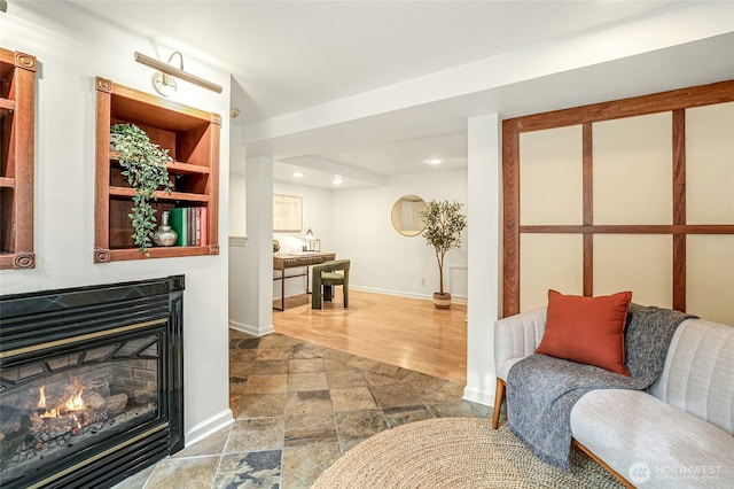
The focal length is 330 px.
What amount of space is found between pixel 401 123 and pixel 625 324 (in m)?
2.05

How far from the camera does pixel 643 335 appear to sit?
1.79m

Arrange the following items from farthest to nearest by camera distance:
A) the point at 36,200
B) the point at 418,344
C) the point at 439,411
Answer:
the point at 418,344 → the point at 439,411 → the point at 36,200

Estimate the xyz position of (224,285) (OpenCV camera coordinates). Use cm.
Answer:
(-93, 27, 212)

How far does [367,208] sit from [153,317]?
5.48m

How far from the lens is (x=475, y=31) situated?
177 cm

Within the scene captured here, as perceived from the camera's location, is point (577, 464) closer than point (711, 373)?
No

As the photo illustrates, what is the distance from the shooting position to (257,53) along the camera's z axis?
6.57 feet

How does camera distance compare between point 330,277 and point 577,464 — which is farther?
point 330,277

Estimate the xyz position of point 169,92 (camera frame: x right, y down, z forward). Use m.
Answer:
(-1.12, -0.86, 1.84)

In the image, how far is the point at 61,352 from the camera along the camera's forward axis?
4.65 ft

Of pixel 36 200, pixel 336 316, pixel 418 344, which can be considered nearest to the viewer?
pixel 36 200

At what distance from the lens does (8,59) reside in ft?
4.25

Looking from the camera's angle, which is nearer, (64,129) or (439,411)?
(64,129)

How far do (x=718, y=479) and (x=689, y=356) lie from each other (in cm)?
69

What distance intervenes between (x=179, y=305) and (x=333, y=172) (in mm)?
3733

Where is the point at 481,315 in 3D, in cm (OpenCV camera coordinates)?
(88, 55, 252)

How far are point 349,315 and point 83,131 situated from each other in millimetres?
3971

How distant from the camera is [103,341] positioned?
155 centimetres

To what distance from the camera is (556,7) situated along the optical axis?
1.58 meters

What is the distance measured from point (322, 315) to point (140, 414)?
3.30m

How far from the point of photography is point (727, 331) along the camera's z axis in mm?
1540

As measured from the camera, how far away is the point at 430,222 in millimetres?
5551
